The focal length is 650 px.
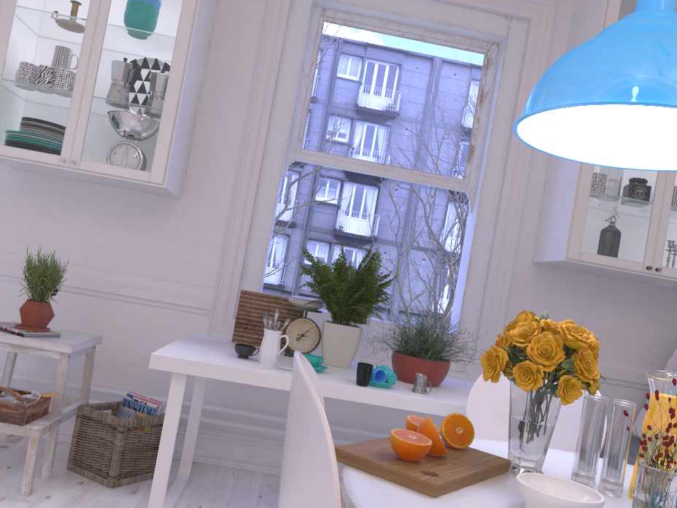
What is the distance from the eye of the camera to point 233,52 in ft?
10.6

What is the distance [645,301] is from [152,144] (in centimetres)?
255

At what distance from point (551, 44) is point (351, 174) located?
343 centimetres

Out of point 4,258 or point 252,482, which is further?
point 4,258

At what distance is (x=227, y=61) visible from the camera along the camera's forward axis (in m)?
3.23

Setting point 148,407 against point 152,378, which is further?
point 152,378

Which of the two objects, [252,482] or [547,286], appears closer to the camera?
[252,482]

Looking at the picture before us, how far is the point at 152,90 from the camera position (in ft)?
9.22

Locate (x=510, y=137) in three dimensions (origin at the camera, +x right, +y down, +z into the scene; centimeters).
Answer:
(89, -60, 334)

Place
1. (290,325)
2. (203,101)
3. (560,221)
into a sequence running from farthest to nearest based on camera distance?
(203,101), (560,221), (290,325)

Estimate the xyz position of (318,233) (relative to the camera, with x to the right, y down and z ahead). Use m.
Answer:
(-0.20, -0.20, 6.58)

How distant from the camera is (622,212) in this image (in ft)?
9.61

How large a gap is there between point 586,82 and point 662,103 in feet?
0.52

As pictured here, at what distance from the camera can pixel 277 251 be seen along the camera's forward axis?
258 inches

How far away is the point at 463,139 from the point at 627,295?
1.17m

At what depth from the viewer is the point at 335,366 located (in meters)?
2.65

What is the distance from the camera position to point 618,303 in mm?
3320

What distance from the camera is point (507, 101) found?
11.0 feet

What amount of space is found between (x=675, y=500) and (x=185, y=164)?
2589mm

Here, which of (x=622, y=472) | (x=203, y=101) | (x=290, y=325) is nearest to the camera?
(x=622, y=472)

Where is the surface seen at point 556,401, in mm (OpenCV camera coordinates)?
(452, 305, 1337)

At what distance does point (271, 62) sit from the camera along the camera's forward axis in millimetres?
3243

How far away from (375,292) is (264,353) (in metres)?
0.57
